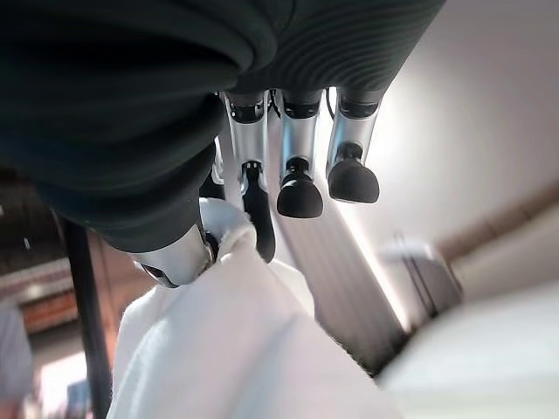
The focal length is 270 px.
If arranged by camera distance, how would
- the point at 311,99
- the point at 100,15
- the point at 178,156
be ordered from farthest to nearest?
the point at 311,99
the point at 178,156
the point at 100,15

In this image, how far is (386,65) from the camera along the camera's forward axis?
8.5 centimetres

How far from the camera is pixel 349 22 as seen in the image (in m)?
0.067

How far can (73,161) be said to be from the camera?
0.175 ft

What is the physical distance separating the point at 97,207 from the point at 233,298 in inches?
2.29

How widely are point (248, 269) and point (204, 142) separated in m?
0.061

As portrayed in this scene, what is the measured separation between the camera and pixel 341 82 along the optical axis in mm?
92

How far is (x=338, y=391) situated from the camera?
0.093 meters

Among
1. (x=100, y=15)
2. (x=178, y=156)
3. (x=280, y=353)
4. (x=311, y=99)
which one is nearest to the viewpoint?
(x=100, y=15)

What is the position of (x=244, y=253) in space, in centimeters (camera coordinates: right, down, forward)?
(-0.9, 1.3, 11.8)

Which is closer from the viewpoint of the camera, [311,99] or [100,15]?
[100,15]

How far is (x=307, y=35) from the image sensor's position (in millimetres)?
71

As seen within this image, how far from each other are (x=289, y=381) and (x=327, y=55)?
0.098 metres

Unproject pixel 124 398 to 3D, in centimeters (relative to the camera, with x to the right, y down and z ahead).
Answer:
(-5.3, 6.6, 10.4)

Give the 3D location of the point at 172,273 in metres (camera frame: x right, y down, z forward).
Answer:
(-0.034, 0.018, 0.099)

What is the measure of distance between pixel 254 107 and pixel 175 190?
0.084m

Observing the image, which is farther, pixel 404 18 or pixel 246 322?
pixel 246 322

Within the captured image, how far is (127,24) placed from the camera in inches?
1.72

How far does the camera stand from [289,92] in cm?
13.1

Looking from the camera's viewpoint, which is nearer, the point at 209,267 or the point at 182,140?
the point at 182,140

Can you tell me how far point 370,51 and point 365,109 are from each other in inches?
1.94

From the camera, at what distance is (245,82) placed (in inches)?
3.49
